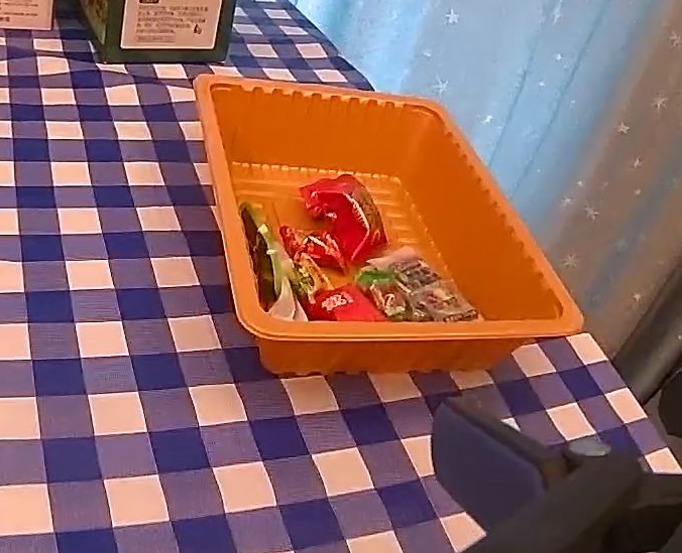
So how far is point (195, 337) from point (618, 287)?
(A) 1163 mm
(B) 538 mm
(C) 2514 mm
A
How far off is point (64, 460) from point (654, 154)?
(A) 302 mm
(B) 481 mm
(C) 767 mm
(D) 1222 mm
D
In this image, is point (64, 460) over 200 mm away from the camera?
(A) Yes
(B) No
A
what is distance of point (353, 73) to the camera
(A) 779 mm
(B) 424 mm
A
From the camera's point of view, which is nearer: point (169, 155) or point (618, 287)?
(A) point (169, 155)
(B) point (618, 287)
A
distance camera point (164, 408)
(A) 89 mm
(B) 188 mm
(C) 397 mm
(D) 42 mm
C
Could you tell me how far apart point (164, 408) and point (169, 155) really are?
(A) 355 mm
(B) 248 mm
B
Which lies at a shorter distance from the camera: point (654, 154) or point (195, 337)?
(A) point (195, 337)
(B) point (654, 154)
A
